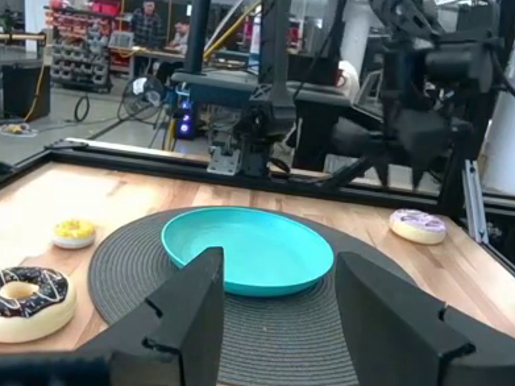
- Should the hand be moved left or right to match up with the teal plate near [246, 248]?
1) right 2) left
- 2)
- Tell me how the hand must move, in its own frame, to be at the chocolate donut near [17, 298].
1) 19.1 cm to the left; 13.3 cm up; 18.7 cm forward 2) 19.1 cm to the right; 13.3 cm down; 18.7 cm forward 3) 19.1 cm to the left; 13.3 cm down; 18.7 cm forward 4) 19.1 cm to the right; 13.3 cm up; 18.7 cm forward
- 3)
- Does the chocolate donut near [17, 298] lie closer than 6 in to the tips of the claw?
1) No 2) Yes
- 1)
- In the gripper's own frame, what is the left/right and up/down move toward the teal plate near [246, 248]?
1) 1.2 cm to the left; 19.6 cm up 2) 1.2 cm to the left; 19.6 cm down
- 2)
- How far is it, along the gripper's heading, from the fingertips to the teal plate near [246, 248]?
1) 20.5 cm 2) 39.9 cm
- 2)
